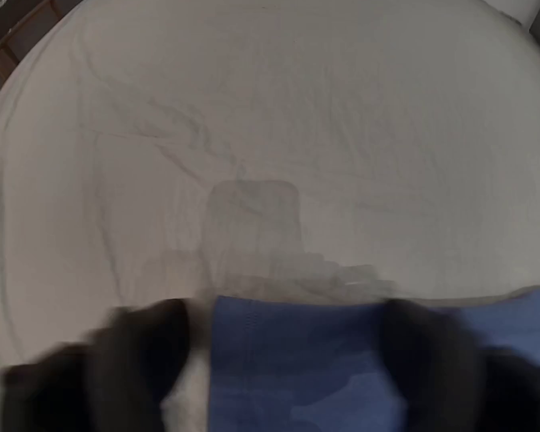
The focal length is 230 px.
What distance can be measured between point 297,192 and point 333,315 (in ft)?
0.226

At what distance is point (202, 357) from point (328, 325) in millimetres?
67

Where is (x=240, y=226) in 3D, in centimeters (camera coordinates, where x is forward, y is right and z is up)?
(12.3, -1.6, -0.6)

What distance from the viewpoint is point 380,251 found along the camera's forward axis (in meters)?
0.117

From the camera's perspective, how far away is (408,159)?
132mm

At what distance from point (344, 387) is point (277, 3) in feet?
1.227

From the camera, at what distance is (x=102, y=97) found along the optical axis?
16.2cm

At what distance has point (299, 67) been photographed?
0.520ft

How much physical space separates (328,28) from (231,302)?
261mm

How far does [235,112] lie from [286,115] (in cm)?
3.6

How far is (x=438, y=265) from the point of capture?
112 mm

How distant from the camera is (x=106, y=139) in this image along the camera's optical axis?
0.476 ft

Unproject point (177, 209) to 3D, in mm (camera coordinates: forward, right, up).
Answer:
(126, -54, 3)

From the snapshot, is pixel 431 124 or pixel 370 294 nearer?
pixel 370 294

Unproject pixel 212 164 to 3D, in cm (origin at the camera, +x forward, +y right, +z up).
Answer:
(13.4, -3.5, 3.1)

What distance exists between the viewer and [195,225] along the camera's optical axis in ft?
0.405

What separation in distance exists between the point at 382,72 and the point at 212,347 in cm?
23.7

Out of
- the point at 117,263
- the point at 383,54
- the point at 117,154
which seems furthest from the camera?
the point at 383,54

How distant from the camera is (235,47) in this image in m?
0.171

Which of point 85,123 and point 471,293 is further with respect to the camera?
point 85,123

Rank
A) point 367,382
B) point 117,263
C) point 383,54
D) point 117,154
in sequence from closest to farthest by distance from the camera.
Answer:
point 367,382 < point 117,263 < point 117,154 < point 383,54

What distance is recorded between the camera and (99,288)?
4.46 inches
